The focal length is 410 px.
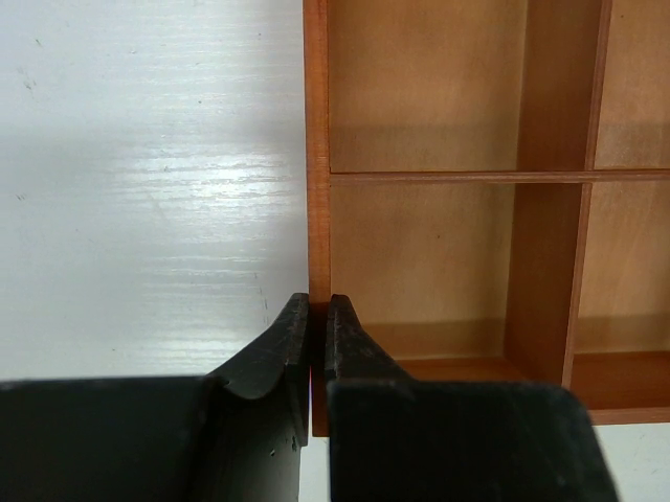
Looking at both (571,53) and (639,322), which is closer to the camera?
(571,53)

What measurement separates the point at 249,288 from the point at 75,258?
0.244 ft

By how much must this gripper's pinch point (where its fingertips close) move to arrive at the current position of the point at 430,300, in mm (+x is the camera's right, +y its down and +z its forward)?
(46, 3, 28)

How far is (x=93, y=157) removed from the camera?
0.165 m

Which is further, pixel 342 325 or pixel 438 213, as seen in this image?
pixel 438 213

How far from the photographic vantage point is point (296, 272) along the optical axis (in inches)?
7.00

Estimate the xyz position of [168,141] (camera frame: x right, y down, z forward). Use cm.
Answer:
(-6.9, -4.7, 16.5)

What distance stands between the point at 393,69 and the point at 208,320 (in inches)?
5.09

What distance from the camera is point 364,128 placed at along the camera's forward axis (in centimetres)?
16.1

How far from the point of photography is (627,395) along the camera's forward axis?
0.524ft

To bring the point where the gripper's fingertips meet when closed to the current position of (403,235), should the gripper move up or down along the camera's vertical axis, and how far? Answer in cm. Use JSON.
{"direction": "up", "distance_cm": 2.5}

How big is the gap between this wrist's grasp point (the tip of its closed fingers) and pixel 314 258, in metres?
0.028

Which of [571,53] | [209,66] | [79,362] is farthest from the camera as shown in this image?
[79,362]

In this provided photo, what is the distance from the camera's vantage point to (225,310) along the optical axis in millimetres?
180

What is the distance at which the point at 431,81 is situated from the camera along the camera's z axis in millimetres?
159

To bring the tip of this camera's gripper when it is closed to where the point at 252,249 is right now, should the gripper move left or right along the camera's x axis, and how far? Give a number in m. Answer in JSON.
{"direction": "left", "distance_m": 0.030}

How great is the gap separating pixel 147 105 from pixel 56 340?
0.110 meters

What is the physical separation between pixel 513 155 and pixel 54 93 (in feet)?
0.607

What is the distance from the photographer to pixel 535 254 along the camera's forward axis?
16.0cm

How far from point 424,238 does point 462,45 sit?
0.076 meters

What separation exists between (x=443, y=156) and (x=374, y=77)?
41 mm

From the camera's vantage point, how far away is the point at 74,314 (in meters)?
0.177

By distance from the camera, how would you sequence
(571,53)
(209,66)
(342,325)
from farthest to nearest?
(209,66), (571,53), (342,325)

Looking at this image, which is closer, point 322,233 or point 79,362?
point 322,233

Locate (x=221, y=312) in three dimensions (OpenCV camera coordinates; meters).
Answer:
(-0.051, 0.024, 0.180)

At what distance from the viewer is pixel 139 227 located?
0.561 ft

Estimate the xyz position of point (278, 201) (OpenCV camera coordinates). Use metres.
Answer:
(-0.025, -0.023, 0.172)
